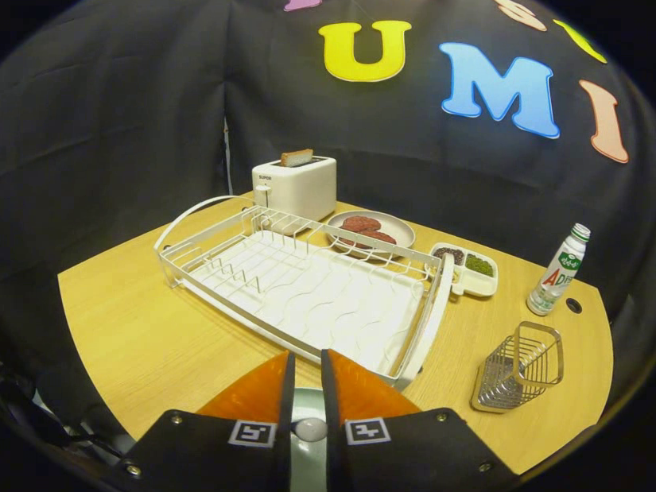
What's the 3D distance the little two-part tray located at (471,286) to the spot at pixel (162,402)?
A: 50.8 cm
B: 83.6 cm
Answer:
A
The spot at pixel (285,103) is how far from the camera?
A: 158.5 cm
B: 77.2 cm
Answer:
B
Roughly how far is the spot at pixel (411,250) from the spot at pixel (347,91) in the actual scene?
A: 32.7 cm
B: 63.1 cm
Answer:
B
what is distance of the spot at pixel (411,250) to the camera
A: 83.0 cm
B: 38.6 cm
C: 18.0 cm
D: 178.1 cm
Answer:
B
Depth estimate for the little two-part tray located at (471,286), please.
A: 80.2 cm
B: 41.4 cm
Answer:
B
